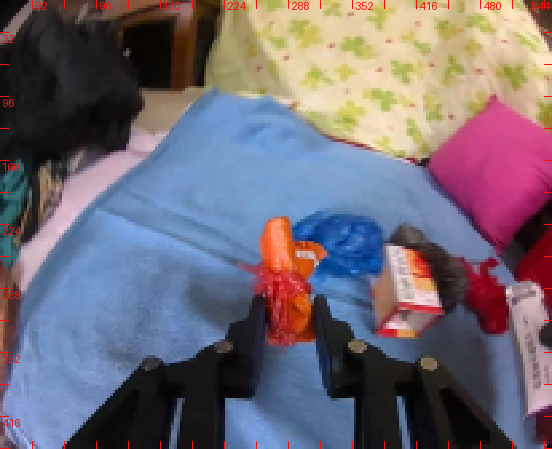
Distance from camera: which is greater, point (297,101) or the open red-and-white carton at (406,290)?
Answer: Point (297,101), it's more distant.
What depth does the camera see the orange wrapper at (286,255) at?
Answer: The camera is 12.2cm from the orange wrapper at (286,255).
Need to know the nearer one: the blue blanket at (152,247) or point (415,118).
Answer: The closer one is the blue blanket at (152,247).
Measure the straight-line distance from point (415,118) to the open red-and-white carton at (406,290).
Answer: Straight line: 80.2cm.
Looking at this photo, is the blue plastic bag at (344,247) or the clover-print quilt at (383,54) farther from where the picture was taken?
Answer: The clover-print quilt, by depth.
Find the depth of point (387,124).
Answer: Somewhere near 69.7cm.
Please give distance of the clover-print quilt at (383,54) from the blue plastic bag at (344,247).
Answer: 86.5cm or so.
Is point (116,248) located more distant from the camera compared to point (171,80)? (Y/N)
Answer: N.
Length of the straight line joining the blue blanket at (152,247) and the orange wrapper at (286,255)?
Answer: 18.4cm
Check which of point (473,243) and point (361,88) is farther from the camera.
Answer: Point (361,88) is farther.
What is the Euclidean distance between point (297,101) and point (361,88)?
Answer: Best guess: 25.2cm.
